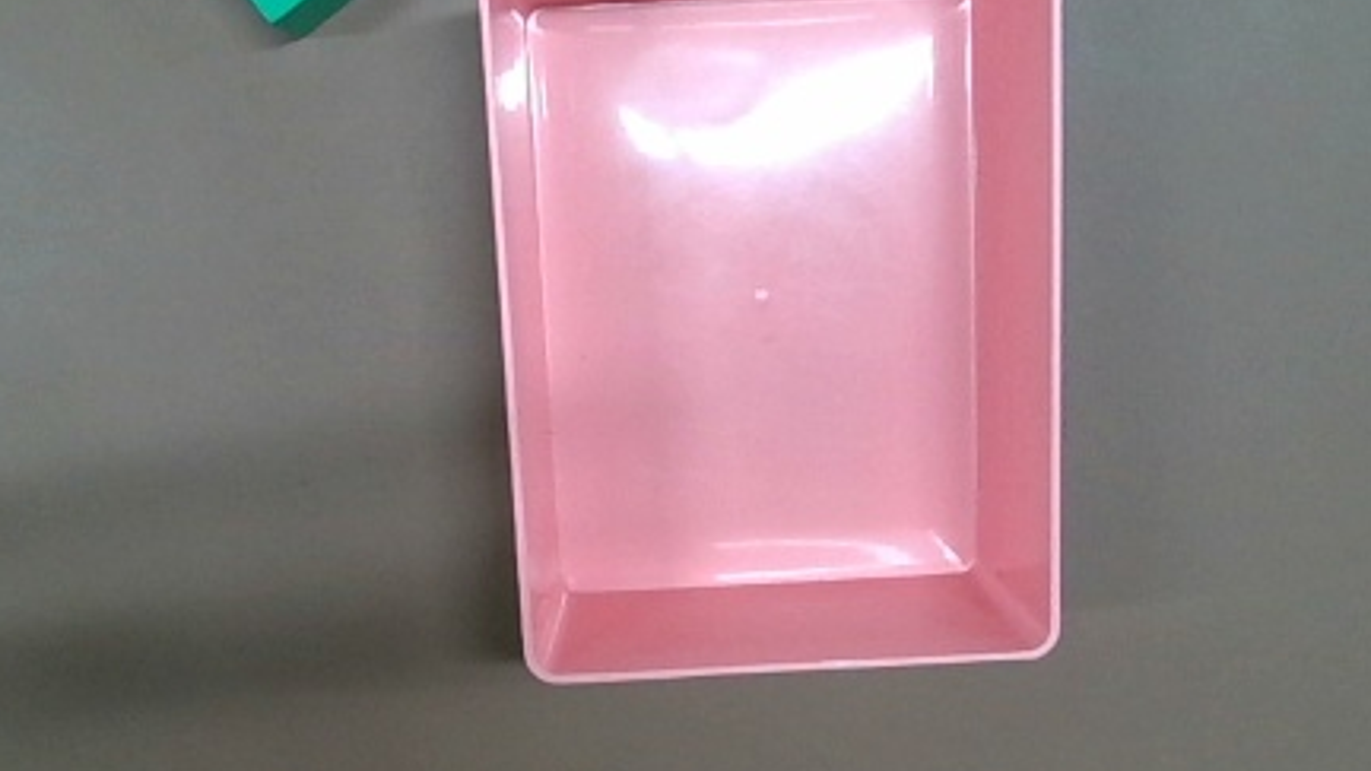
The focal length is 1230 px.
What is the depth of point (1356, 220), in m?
0.61
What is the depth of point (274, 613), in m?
0.66
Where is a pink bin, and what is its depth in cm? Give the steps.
Location: (772, 144)
Edge pixels: (502, 314), (1057, 286)
Apparent size = sqrt((1057 - 502)**2 + (314 - 286)**2) = 556 px
Physical size ~ 25.1 cm
Distance = focal length * physical size / apparent size = 1230 * 25.1 / 556 = 55.5 cm
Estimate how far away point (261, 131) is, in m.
0.61
